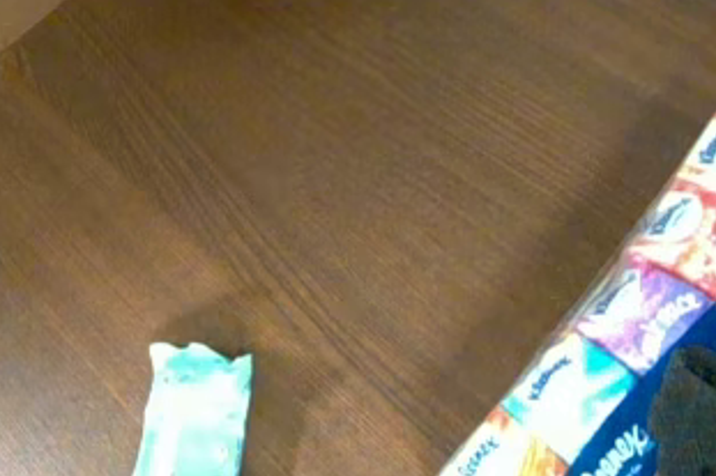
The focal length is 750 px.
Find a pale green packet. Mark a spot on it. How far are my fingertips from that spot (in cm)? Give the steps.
Where the fingertips would meet: at (286, 392), depth ≈ 9.5 cm
Pale green packet: at (187, 470), depth ≈ 38.1 cm
Forward = object depth - fingertip depth = 38.1 - 9.5 = 28.6 cm
Right of the fingertips ≈ -5.3 cm
Down from the fingertips ≈ 14.1 cm
Total distance = sqrt(forward^2 + right^2 + down^2) = sqrt(28.6^2 + (-5.3)^2 + 14.1^2) = 32.3 cm
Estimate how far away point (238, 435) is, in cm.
40.6
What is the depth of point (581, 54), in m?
0.53
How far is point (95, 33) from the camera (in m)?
0.61
